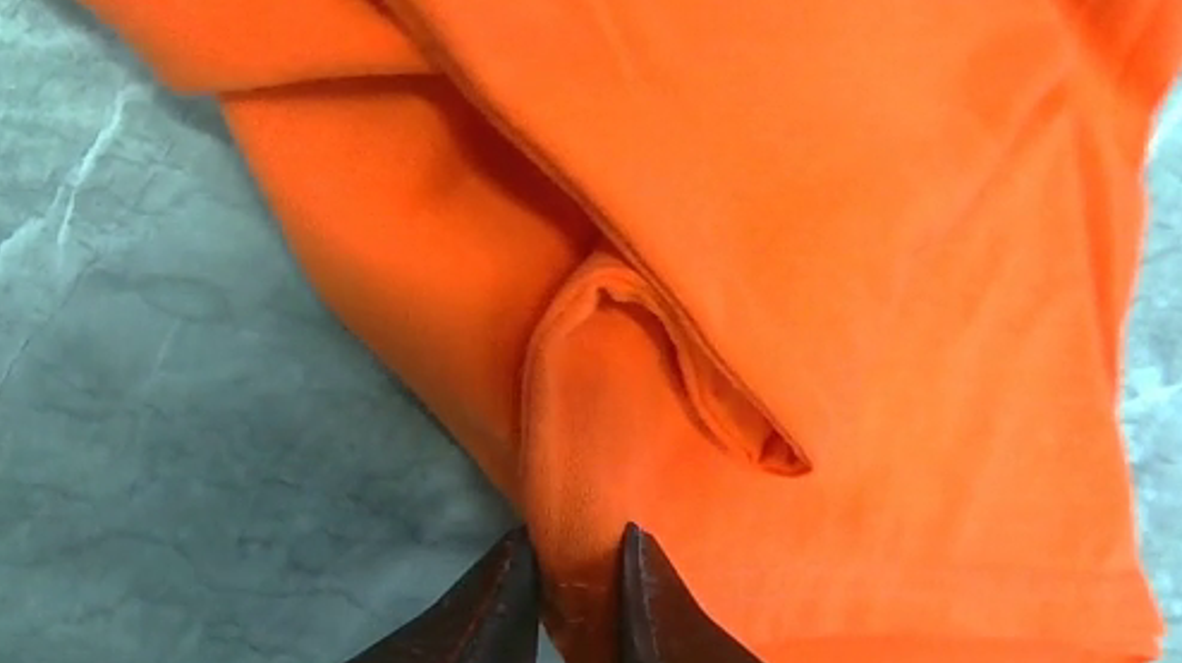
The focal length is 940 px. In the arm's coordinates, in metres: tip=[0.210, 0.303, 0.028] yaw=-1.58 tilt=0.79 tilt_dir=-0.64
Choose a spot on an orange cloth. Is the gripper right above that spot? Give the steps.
Orange cloth: pixel (723, 183)
Going straight down, the gripper lands at: (570, 551)
Error right in the image ≈ 0.029 m
Error up in the image ≈ 0.057 m
Image right, in the arm's axes = (cos(yaw), sin(yaw)) = (cos(-1.58), sin(-1.58)) = (-0.009, -1.000)
Image up, in the arm's axes = (-sin(yaw), cos(yaw)) = (1.000, -0.009)
Move = error right × image right + error up × image up = 0.029 × (-0.009, -1.000) + 0.057 × (1.000, -0.009) = (0.057, -0.030) m
Target = tip + move = (0.210, 0.303) + (0.057, -0.030) = (0.267, 0.273) m
Distance to move = √(0.057² + (-0.030)²) = 0.064 m
Lined up (within 0.02 m)? 0.064 ≥ 0.02, so no
